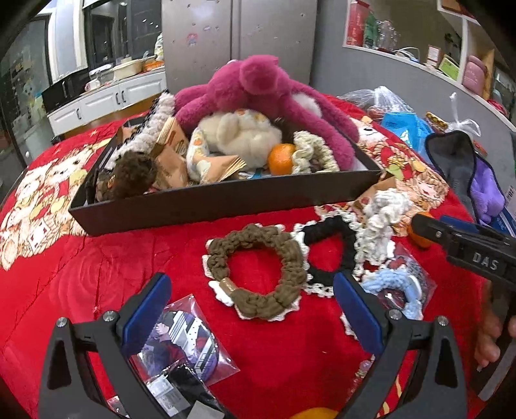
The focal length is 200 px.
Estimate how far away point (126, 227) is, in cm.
15.4
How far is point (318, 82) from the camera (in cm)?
101.6
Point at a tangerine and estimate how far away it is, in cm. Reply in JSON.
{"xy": [280, 156], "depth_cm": 17.5}
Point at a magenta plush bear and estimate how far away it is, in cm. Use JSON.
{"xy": [255, 83], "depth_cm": 12.8}
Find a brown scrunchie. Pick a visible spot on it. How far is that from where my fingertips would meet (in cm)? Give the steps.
Where the fingertips would meet: at (252, 267), depth ≈ 13.1 cm
Brown scrunchie: at (253, 304), depth ≈ 10.8 cm
Ahead = object depth - fingertip depth = 10.8 - 13.1 = -2.3 cm
Right of the fingertips ≈ 0.1 cm
Down from the fingertips ≈ 1.8 cm
Distance = √(ahead² + right² + down²) = √((-2.3)² + 0.1² + 1.8²) = 2.9 cm
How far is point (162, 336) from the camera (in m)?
0.10
